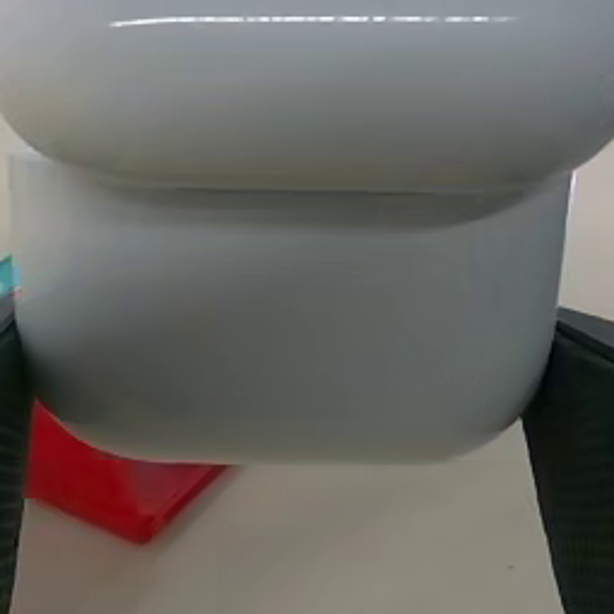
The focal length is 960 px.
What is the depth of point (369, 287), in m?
0.080
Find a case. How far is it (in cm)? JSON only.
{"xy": [309, 169], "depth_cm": 7.4}
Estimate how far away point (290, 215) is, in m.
0.079
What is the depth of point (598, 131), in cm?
7.4
